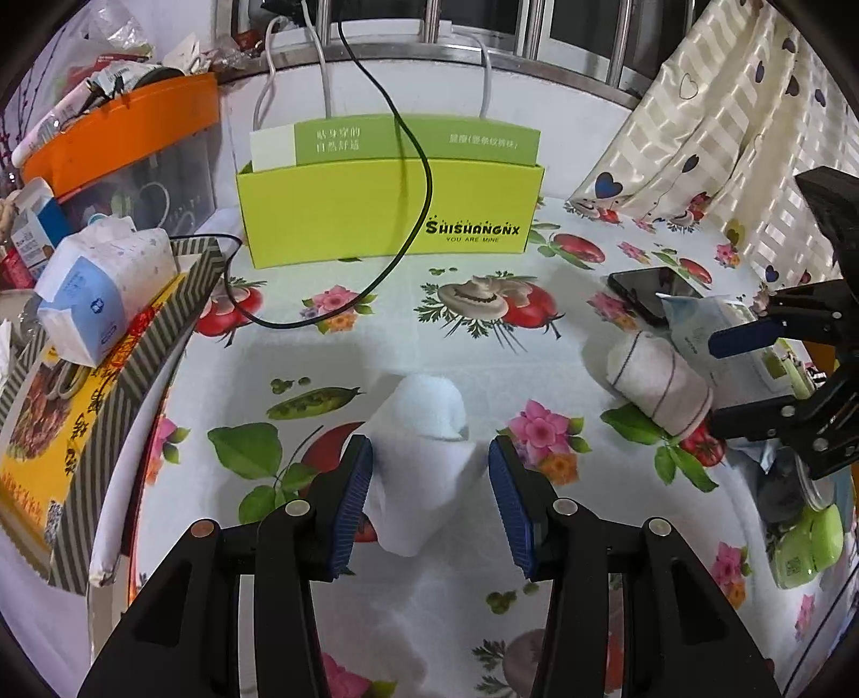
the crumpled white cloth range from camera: 116 mm
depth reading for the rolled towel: 171 mm
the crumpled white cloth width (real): 49 mm
